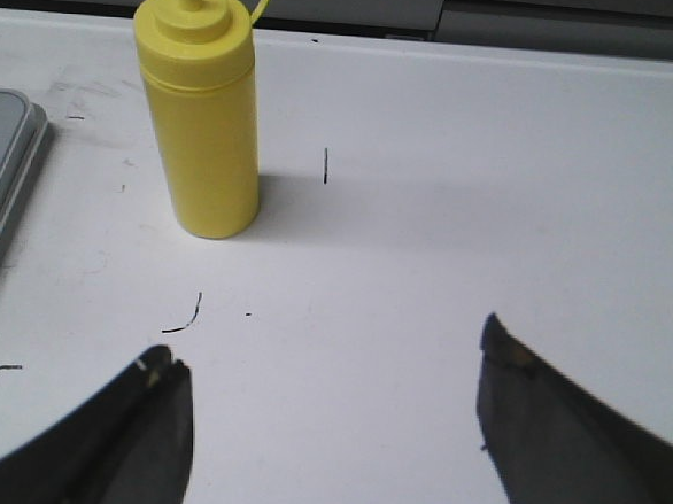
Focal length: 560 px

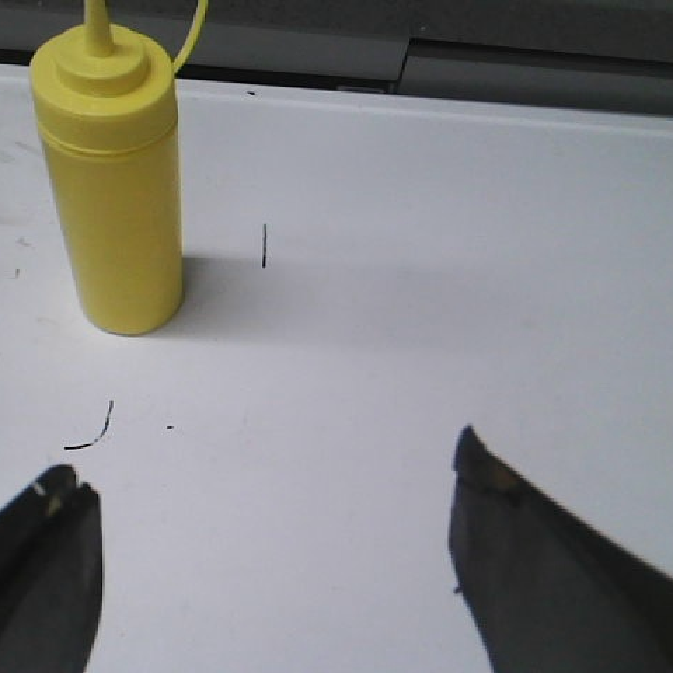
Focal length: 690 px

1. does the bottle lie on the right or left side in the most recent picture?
Left.
